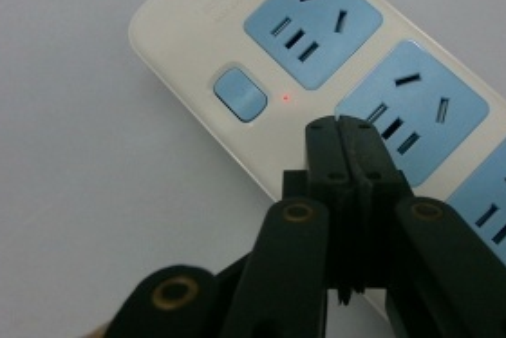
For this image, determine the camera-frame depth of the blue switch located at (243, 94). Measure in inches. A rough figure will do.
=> 5 in
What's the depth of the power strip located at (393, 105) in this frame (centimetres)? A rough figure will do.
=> 12 cm
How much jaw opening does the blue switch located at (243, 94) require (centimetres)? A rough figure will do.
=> 1 cm
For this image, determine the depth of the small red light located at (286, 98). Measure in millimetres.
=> 124 mm
